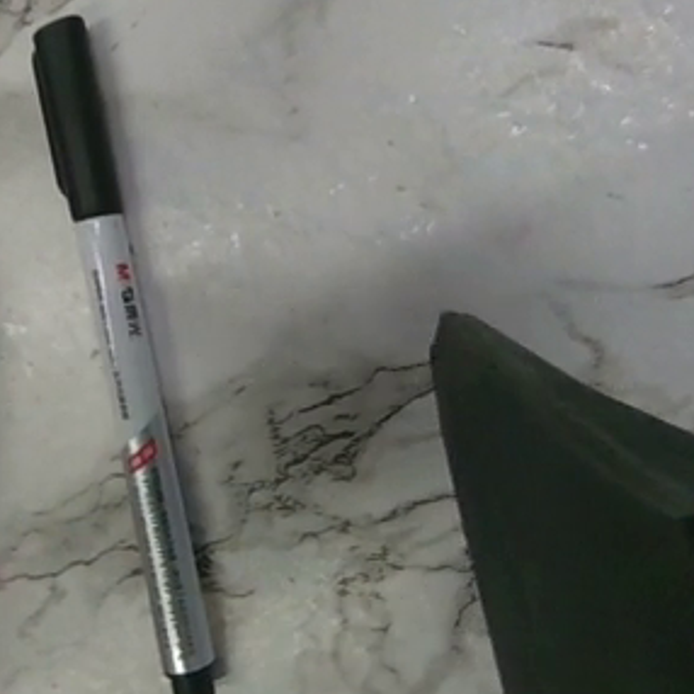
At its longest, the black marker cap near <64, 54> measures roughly 41 mm.
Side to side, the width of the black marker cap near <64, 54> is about 12 mm.
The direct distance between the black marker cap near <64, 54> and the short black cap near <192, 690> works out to 133 mm.
